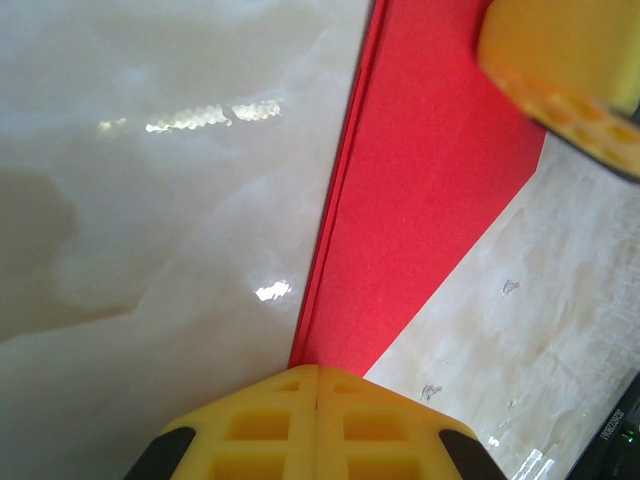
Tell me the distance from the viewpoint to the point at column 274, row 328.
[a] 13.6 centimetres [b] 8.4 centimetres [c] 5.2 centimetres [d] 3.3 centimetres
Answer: b
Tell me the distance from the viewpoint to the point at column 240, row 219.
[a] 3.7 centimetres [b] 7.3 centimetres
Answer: b
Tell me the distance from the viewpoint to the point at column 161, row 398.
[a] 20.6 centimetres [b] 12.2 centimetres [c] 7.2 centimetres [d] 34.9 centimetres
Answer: c
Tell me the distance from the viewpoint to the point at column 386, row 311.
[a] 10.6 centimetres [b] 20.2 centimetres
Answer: a
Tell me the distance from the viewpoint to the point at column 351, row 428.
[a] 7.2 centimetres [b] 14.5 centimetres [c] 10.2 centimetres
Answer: a
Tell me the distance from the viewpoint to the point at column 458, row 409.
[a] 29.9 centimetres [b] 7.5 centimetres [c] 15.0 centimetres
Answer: c
